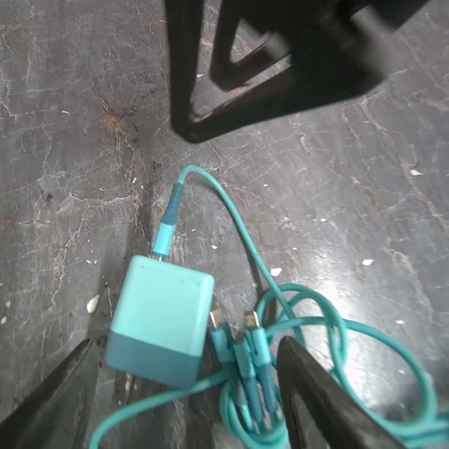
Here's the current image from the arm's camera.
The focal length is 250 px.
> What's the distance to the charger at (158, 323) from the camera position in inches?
4.3 inches
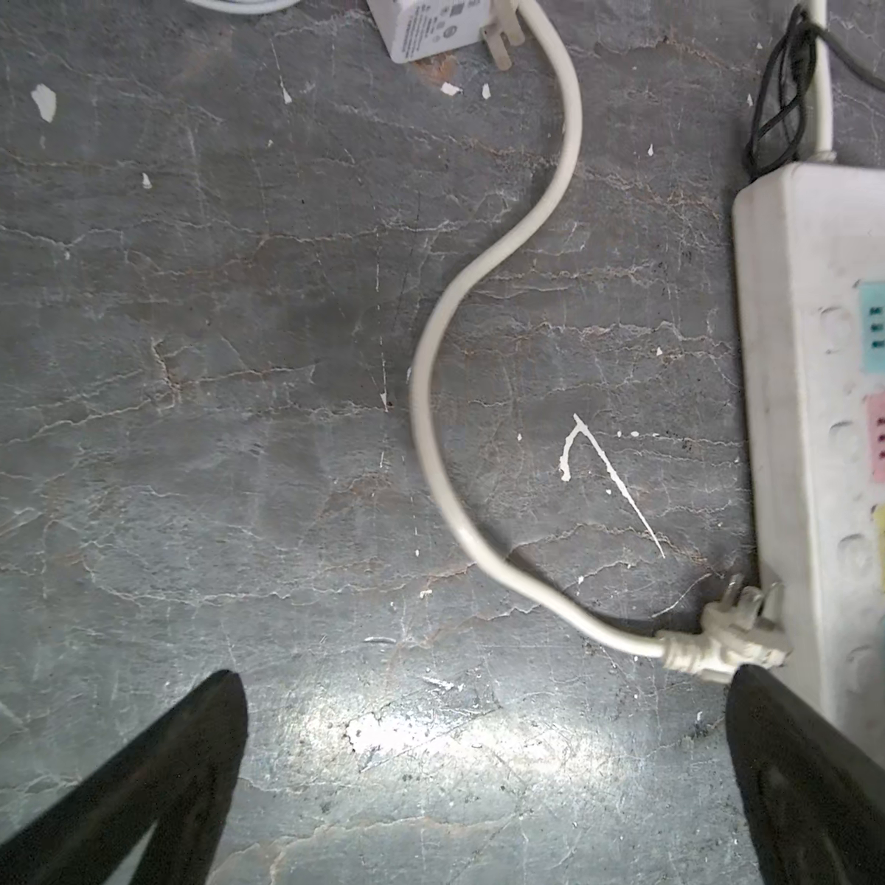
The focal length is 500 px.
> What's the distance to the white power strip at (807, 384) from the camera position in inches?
7.5 inches
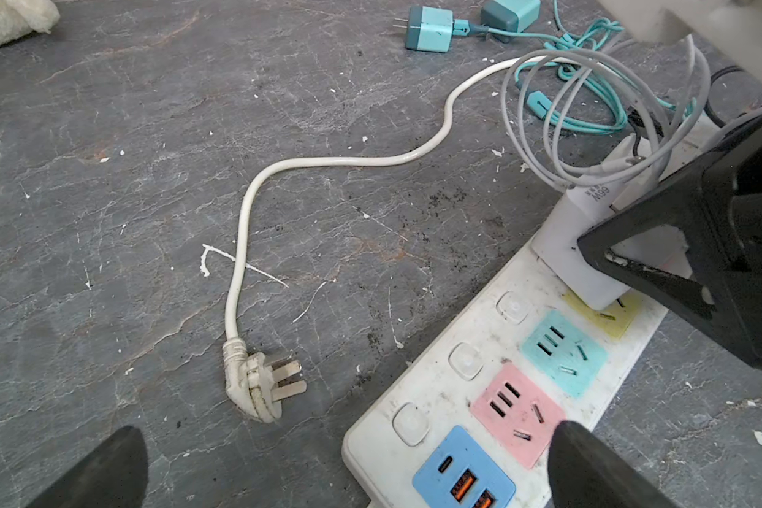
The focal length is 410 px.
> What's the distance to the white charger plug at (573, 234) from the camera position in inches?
8.2 inches
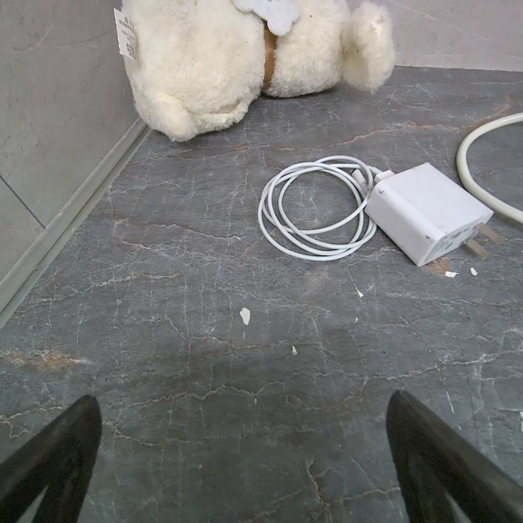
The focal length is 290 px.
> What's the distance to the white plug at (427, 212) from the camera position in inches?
6.9 inches
